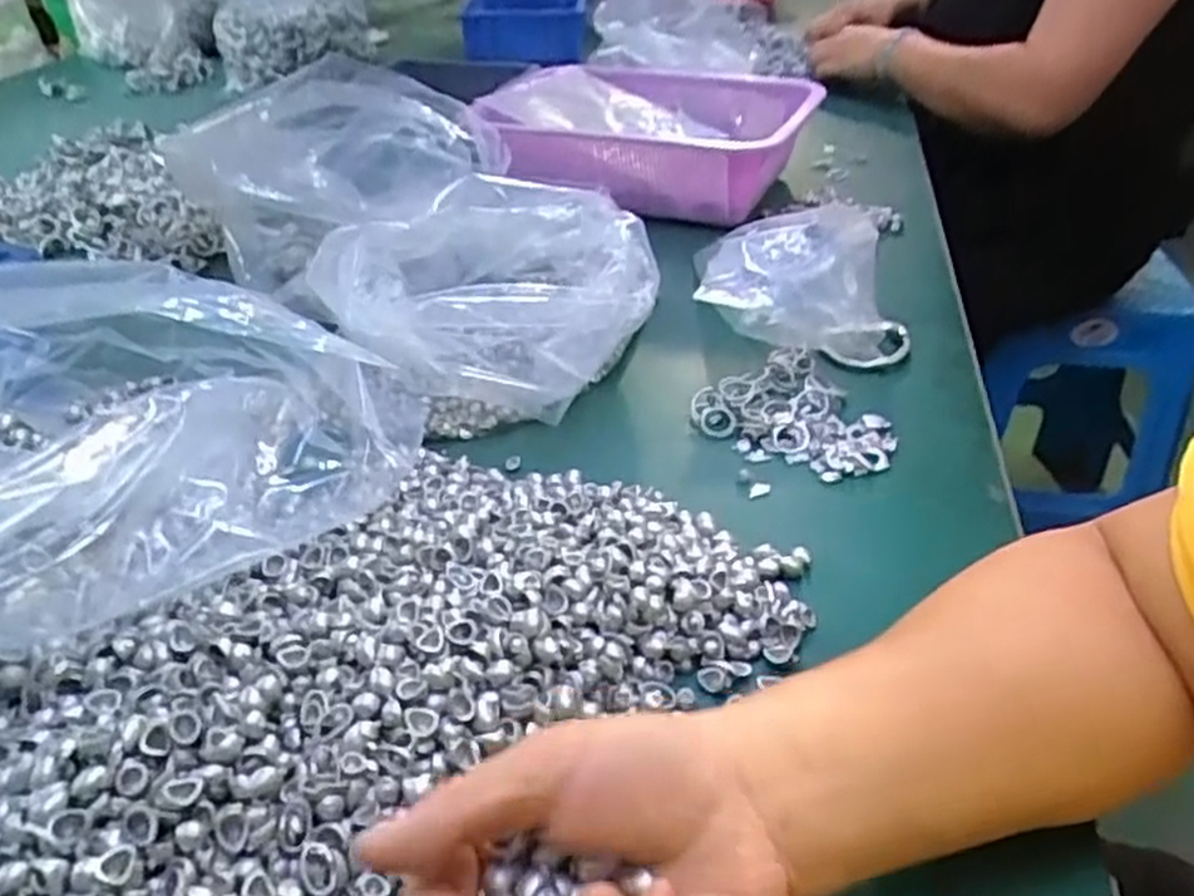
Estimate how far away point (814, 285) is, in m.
0.57
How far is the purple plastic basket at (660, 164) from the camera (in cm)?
79.9
